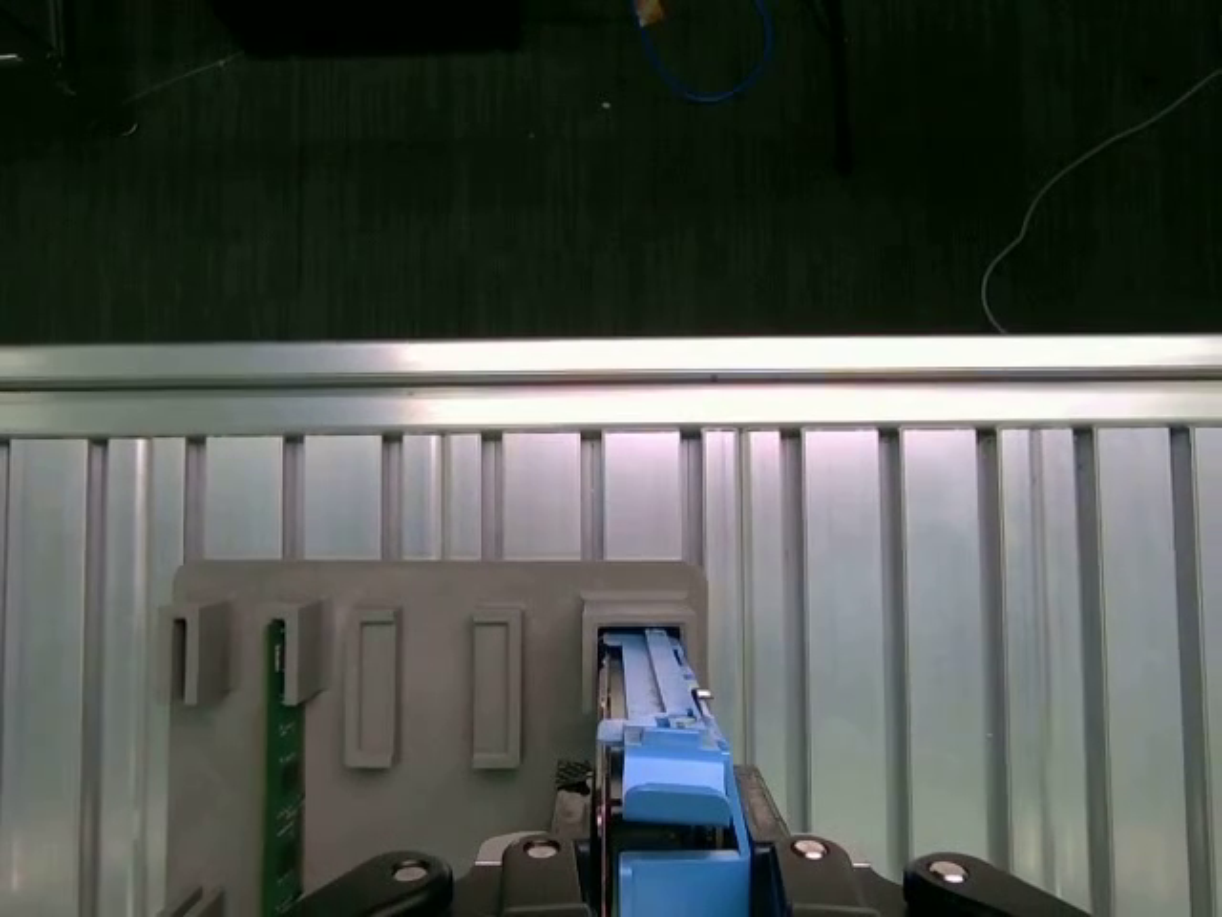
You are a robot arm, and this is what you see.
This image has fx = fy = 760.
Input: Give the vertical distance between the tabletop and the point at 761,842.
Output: 18.4 centimetres.
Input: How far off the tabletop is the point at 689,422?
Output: 0.0 centimetres.
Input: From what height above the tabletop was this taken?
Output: 30.0 centimetres.
